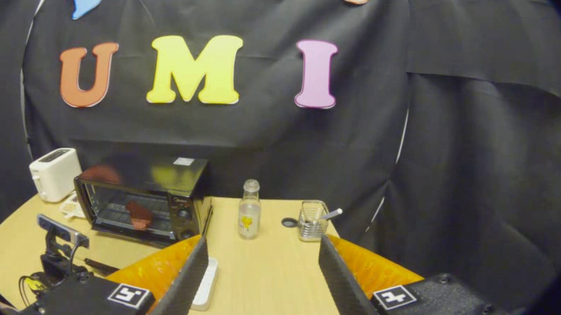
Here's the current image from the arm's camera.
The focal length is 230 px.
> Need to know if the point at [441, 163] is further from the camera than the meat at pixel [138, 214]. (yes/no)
yes
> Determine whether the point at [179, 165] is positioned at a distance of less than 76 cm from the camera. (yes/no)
yes
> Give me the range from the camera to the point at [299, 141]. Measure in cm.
85.6 cm from the camera.
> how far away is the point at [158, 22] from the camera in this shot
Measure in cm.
Somewhere near 62.2 cm.
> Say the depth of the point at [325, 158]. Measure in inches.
It's roughly 35.3 in from the lens.
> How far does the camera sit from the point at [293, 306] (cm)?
35.7 cm, roughly.
